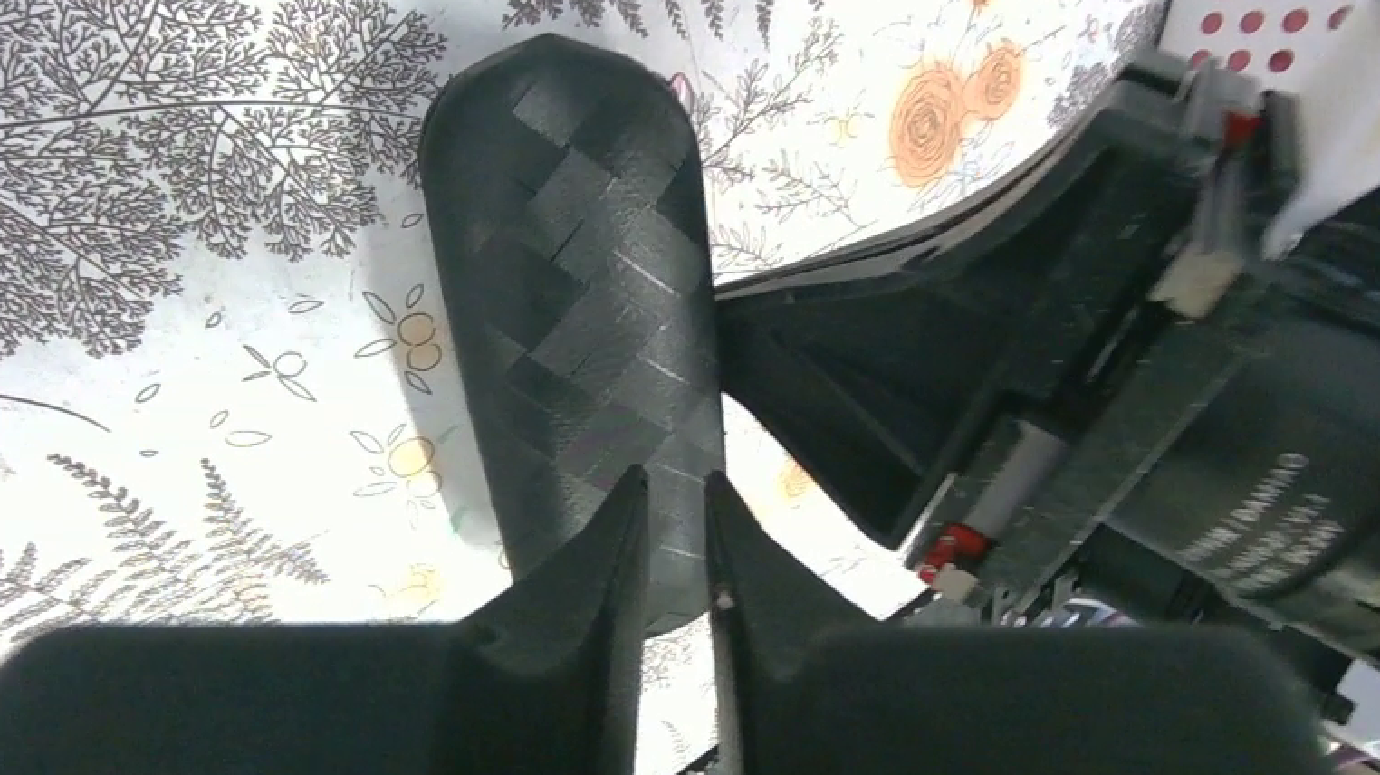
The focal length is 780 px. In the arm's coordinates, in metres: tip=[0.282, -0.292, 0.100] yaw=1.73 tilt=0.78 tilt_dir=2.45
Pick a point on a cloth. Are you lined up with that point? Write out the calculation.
Cloth: at (198, 451)
Where the gripper would land if lowered straight down: (593, 422)
Offset right in the image ≈ -0.074 m
Offset up in the image ≈ -0.010 m
Image right, in the arm's axes = (cos(yaw), sin(yaw)) = (cos(1.73), sin(1.73)) = (-0.159, 0.987)
Image up, in the arm's axes = (-sin(yaw), cos(yaw)) = (-0.987, -0.159)
Move = offset right · image right + offset up · image up = -0.074 · (-0.159, 0.987) + (-0.010) · (-0.987, -0.159) = (0.022, -0.071) m
New position = tip + move = (0.282, -0.292) + (0.022, -0.071) = (0.304, -0.363) m
Length of the move = √(0.022² + (-0.071)²) = 0.074 m
Lined up (within 0.02 m)? 0.074 ≥ 0.02, so no
